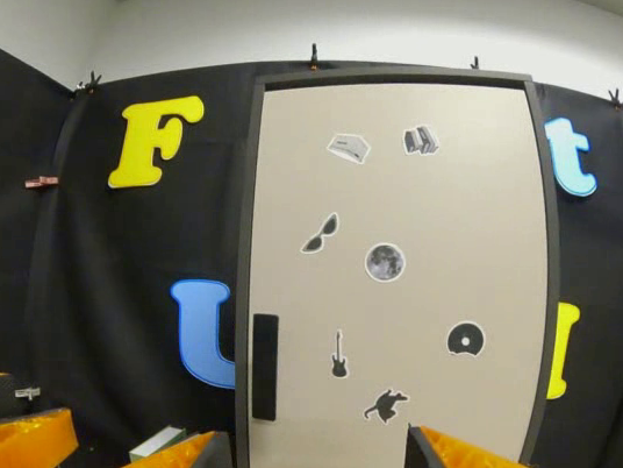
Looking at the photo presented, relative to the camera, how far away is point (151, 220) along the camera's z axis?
36.69 inches

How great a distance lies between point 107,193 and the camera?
969 millimetres

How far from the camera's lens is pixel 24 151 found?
89.2 cm

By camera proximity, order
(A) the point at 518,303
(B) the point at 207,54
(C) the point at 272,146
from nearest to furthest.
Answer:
(A) the point at 518,303 → (C) the point at 272,146 → (B) the point at 207,54

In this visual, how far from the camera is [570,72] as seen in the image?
1.128 m

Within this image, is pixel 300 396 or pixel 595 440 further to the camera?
pixel 595 440

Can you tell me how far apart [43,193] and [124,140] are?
32.9 cm

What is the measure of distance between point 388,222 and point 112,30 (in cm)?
160.7

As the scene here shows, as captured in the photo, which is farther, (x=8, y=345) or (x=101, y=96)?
(x=101, y=96)

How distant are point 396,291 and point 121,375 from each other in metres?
0.836

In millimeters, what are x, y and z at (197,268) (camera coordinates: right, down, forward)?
(-287, 94, 898)

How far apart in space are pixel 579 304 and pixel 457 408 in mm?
740

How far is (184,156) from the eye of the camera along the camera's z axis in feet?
3.178

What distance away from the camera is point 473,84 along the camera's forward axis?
434 mm

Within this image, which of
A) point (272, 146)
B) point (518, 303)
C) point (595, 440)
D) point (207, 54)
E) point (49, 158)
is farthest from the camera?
point (207, 54)

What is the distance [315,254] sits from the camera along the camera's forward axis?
0.435 meters

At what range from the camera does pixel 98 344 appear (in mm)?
867

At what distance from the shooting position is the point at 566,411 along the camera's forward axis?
769 millimetres

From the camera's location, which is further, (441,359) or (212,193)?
(212,193)

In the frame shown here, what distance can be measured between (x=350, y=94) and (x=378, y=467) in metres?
0.545

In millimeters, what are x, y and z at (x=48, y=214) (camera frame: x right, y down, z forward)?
(-800, -87, 933)

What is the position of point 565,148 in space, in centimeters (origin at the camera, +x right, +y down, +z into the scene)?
(75.1, -30.9, 90.2)

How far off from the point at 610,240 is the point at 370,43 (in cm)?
107.0
